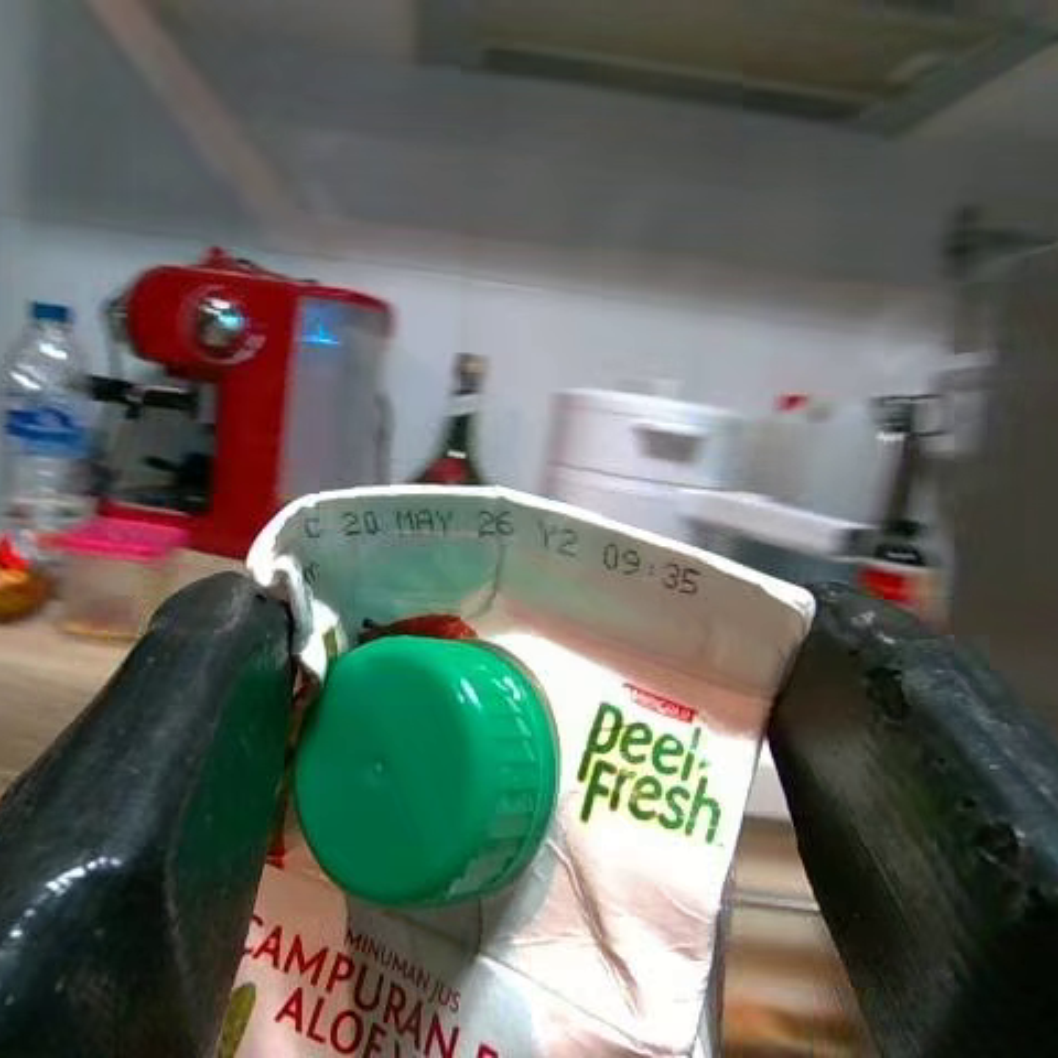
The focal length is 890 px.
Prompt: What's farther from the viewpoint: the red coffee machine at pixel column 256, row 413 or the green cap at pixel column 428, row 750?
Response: The red coffee machine.

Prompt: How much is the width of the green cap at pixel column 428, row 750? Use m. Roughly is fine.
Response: 0.03 m.

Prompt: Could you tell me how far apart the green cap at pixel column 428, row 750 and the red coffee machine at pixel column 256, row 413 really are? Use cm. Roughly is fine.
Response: 80 cm.

